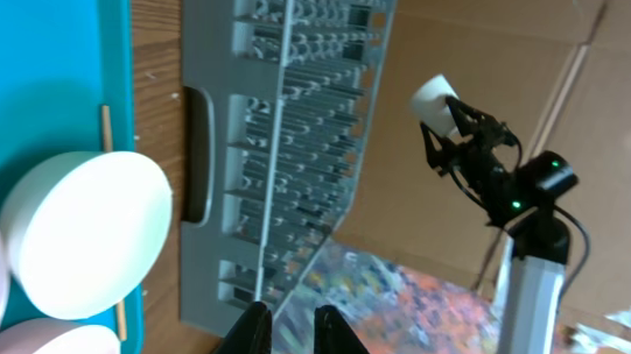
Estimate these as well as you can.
[request] Estimate how far from the lens pixel (552, 75) is.
[reply] around 788 mm
[request] Say the depth of pixel (286, 220).
[reply] around 553 mm
[request] How far is it from pixel (436, 282) over to pixel (552, 75)?
[reply] around 542 mm
